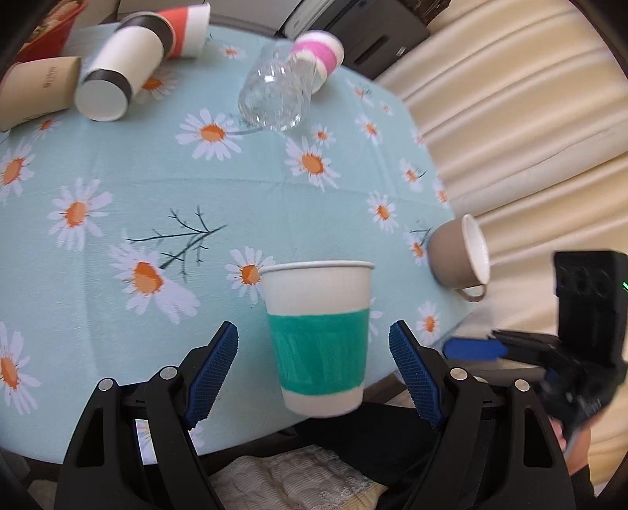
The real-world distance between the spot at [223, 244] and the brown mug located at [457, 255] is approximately 26.0 centimeters.
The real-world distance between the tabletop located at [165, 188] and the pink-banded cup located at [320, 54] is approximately 24.0 centimeters.
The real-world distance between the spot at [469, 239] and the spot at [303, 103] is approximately 28.7 centimeters.
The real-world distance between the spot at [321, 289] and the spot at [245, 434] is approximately 12.0 centimeters.
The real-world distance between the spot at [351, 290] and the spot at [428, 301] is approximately 21.5 centimeters.
